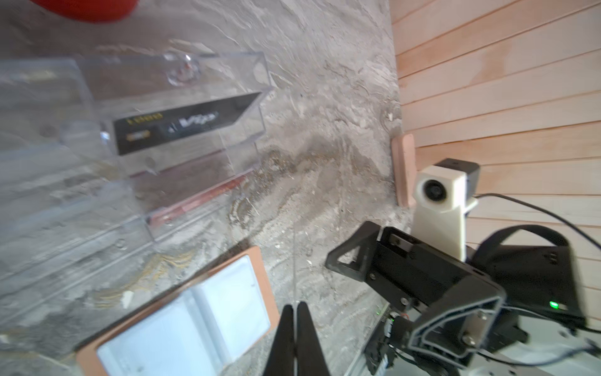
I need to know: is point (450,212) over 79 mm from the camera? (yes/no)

yes

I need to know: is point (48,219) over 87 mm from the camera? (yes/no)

yes

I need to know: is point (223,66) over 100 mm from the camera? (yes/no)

yes

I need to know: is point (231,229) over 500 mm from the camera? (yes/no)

no

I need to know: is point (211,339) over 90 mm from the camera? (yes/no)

yes

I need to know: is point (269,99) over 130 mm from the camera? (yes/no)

yes

